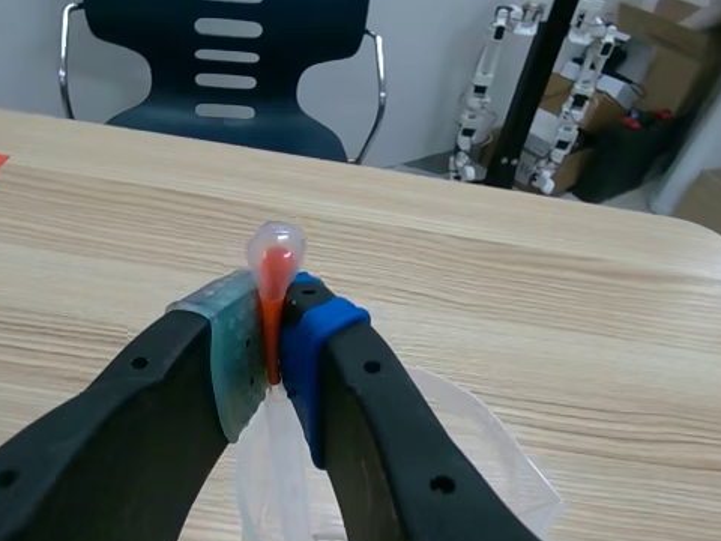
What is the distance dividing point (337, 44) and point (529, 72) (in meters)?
0.783

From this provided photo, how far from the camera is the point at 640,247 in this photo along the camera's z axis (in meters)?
0.431

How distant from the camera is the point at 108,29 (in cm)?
92.9

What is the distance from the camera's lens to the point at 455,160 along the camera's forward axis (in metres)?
1.793

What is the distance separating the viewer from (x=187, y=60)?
1012mm

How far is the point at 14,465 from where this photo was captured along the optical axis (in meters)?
0.063

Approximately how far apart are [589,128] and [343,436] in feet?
6.632

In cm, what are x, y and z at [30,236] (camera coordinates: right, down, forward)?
(-18.9, -1.9, 32.6)

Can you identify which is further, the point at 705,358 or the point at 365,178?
the point at 365,178

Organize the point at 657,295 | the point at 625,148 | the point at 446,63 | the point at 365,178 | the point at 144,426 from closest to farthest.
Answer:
1. the point at 144,426
2. the point at 657,295
3. the point at 365,178
4. the point at 446,63
5. the point at 625,148

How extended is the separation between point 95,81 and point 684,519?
44.16 inches

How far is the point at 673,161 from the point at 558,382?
1995mm

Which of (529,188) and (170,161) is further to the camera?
(529,188)

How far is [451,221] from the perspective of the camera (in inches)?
16.29

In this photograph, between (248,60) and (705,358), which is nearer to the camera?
(705,358)

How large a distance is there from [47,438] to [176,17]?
101.3 centimetres

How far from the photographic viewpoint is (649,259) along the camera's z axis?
42.0 centimetres

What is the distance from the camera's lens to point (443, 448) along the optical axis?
7.1 centimetres

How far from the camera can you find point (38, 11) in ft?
3.131

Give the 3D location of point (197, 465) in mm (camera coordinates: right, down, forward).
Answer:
(-28, 33, 98)

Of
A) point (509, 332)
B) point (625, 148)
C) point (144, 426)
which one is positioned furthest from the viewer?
point (625, 148)

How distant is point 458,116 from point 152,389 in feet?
5.715

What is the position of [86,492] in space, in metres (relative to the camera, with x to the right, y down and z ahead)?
(-0.032, 0.026, 0.067)
